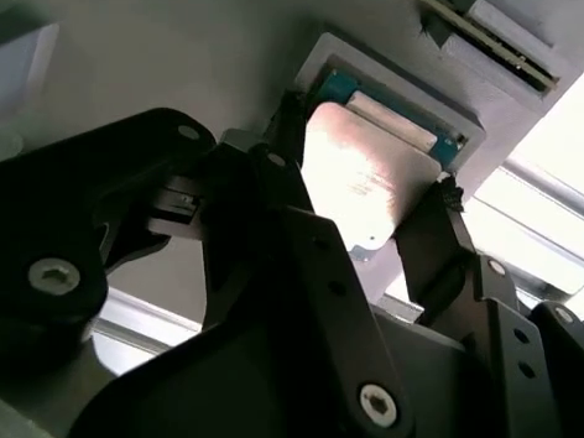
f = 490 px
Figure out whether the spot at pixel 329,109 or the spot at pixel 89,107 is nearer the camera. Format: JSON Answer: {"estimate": "spot at pixel 329,109"}
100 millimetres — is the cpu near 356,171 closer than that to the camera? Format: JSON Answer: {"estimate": false}
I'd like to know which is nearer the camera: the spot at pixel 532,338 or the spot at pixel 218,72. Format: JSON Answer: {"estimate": "spot at pixel 532,338"}
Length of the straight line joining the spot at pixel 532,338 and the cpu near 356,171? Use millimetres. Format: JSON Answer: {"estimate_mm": 69}
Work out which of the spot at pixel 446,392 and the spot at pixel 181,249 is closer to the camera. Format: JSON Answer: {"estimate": "spot at pixel 446,392"}
